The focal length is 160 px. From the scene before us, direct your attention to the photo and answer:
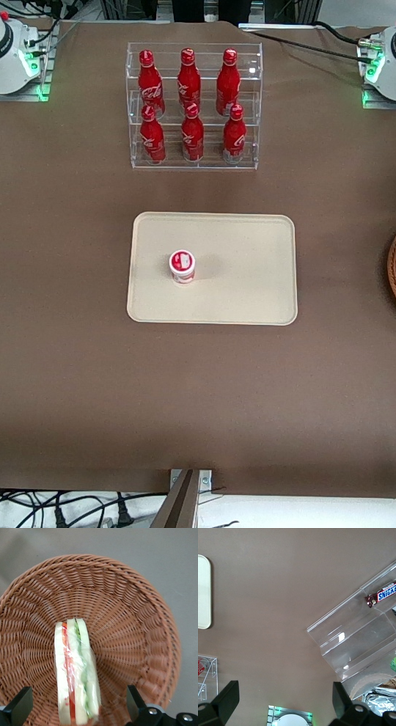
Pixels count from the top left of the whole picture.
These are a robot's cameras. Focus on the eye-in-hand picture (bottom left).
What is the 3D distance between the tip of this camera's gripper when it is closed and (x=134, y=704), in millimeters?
66

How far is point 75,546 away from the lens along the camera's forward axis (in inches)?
11.43

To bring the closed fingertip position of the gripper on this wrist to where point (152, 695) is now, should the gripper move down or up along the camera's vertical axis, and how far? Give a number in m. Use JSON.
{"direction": "down", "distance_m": 0.047}

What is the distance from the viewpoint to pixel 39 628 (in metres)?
0.278

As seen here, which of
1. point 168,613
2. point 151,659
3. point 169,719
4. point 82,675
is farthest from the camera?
point 151,659

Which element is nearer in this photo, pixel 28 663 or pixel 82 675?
pixel 82 675

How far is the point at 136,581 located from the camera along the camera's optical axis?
0.226 meters

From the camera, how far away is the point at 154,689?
0.241 metres

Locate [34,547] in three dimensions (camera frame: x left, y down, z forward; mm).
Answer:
(120, -150, 294)

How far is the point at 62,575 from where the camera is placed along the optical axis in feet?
0.834

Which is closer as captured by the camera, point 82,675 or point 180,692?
point 82,675

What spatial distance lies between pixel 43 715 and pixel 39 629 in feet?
0.479

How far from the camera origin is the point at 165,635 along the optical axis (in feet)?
0.756

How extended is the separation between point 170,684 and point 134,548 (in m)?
0.228

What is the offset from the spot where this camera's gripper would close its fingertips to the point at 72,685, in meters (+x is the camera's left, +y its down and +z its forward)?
(0.010, 0.012, 0.020)

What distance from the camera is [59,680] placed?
0.614 ft

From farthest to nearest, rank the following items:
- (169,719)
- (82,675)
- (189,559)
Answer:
(189,559) → (82,675) → (169,719)

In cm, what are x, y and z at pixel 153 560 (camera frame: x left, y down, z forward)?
(-9.4, -11.5, 28.3)

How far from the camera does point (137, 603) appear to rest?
25.2cm

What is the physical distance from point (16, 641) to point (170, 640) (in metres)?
0.253

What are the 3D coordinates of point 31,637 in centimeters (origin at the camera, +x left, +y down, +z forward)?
(12.2, 1.8, 28.1)

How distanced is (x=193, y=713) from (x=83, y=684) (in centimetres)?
22.0

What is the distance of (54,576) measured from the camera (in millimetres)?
250

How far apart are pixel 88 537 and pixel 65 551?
4.9 centimetres

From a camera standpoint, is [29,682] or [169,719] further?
[29,682]

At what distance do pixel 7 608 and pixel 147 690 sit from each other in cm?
25.6

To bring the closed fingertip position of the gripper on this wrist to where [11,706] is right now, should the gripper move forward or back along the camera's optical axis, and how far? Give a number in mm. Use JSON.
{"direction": "back", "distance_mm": 52}
